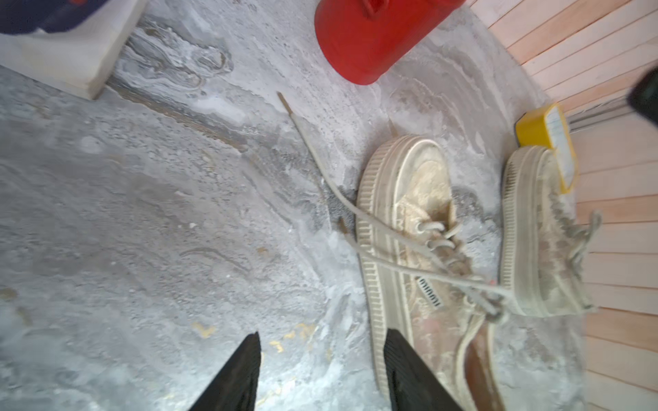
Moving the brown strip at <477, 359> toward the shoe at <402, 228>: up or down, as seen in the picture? up
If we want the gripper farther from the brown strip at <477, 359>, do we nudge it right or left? left
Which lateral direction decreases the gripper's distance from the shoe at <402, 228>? right
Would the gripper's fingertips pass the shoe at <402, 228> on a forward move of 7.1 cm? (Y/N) N
